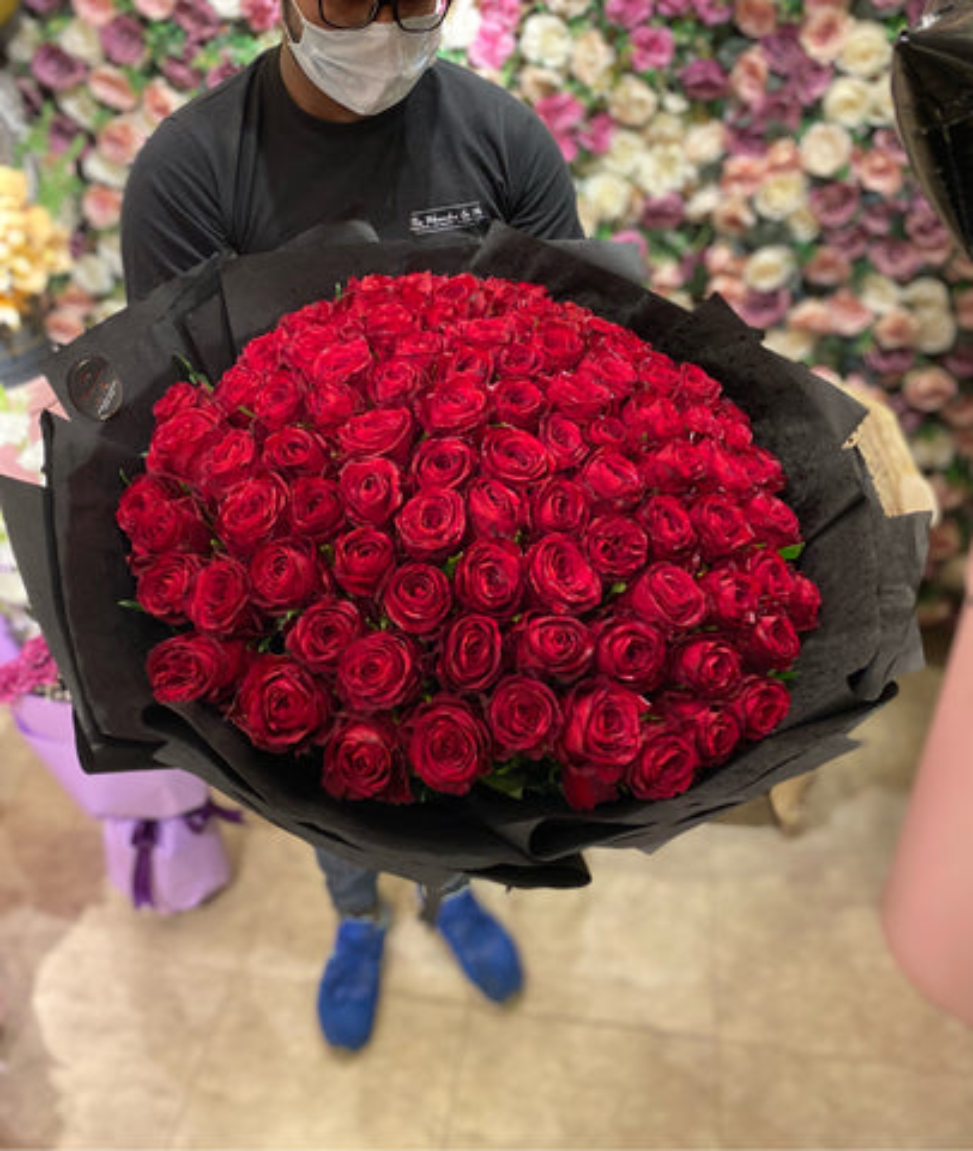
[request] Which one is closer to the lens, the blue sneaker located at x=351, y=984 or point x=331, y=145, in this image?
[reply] Going with point x=331, y=145.
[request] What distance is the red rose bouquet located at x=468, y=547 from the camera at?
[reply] Approximately 1.30m.
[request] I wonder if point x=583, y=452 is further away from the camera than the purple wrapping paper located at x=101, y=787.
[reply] no
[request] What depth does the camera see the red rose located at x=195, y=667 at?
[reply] 1.29m, roughly.
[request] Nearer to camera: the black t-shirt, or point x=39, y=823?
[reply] Looks like the black t-shirt.
